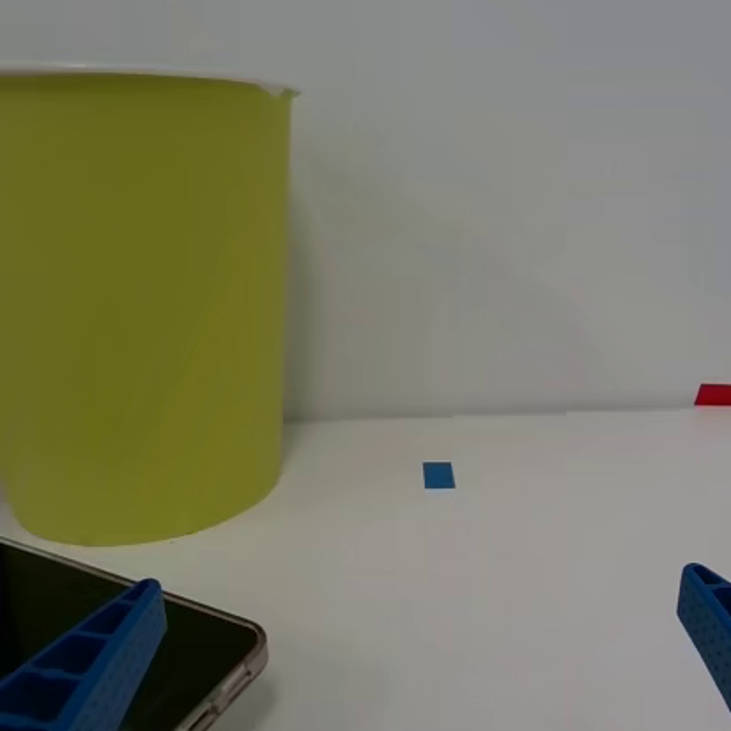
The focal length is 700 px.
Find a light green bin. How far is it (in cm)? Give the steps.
Position in the image: (142, 300)
Edges: (146, 75), (146, 542)
Span in pixels = 542 − 75 = 467 px
Physical span ≈ 23.0 cm
Depth = focal length × physical span / span in pixels = 700 × 23.0 / 467 = 34.5 cm
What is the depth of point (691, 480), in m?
0.442
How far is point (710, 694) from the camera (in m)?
0.265
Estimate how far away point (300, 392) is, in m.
0.534
